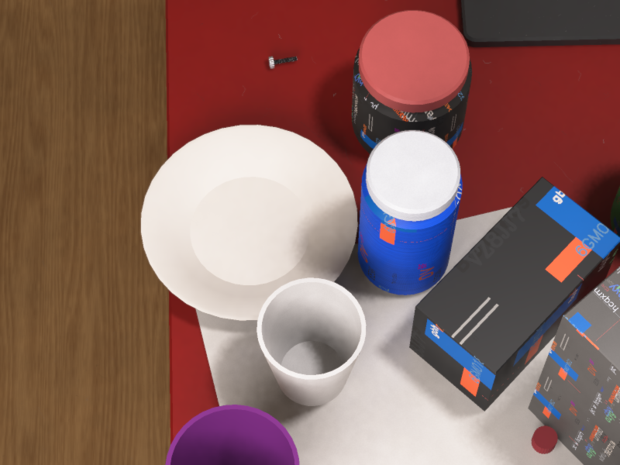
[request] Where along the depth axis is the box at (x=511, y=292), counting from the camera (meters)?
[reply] 1.035
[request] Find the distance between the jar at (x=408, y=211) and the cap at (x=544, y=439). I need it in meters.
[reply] 0.193
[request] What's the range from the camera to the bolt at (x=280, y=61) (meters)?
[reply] 1.198
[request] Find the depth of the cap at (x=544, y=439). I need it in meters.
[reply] 1.061
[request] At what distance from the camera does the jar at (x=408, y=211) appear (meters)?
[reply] 0.998
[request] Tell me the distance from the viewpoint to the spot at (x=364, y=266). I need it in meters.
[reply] 1.109
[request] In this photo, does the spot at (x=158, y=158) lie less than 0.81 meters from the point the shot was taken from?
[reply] nope
